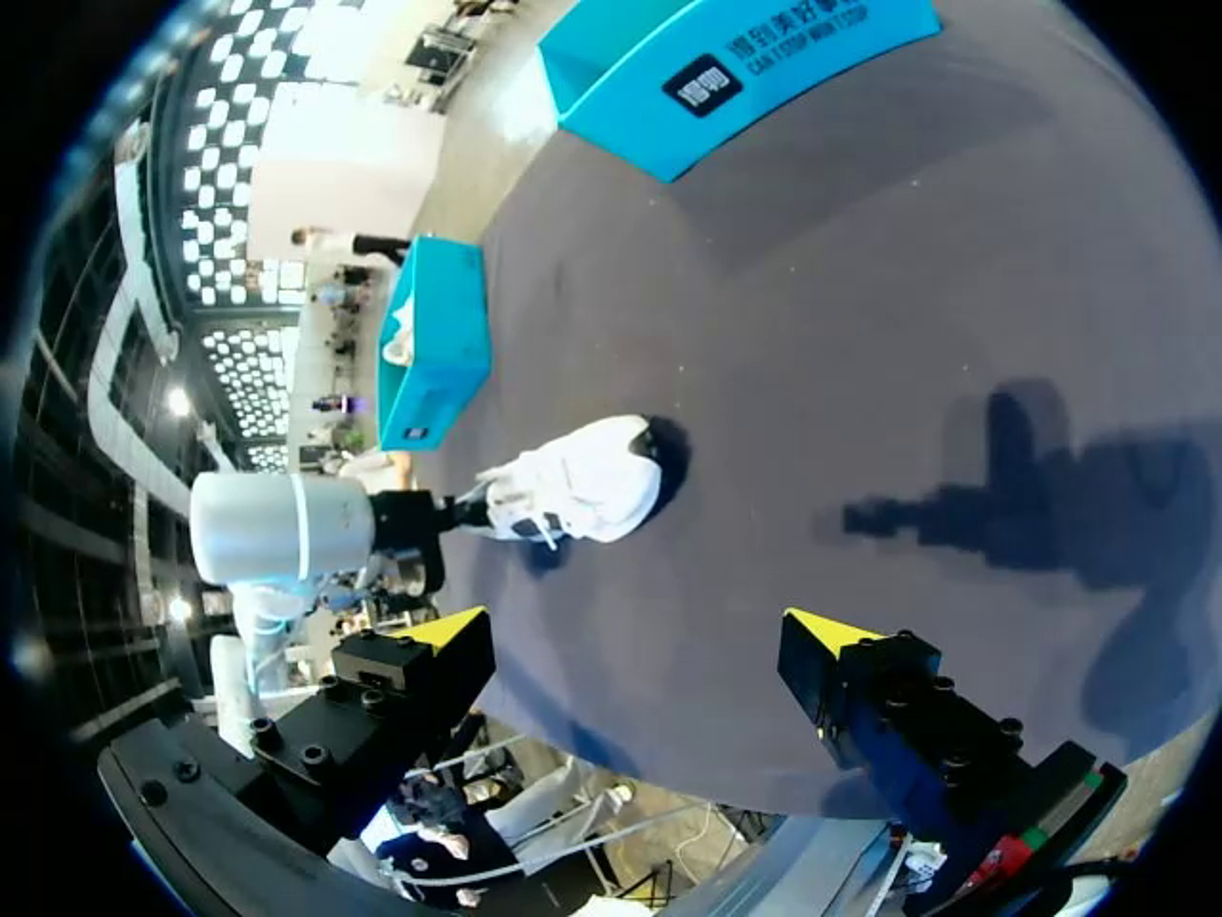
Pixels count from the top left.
To grasp the shoe at pixel (587, 486), the gripper must open about 0.096 m.
The distance between the lens and the teal box at pixel (422, 400) is 0.630 m.
The real-world distance between the teal box at pixel (422, 400) and the shoe at pixel (587, 486) is approximately 0.459 m.
